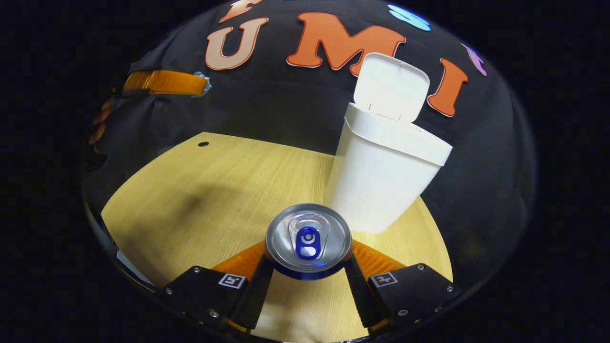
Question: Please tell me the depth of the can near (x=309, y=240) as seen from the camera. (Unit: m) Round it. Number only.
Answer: 0.10

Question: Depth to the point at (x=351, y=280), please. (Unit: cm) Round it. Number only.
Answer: 8

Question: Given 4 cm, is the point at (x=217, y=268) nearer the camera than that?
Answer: No

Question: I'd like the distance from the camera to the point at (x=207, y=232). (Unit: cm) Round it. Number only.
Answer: 26

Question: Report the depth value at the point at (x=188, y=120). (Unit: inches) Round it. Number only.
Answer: 21

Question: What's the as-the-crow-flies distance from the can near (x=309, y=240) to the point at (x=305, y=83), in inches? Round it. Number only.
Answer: 20

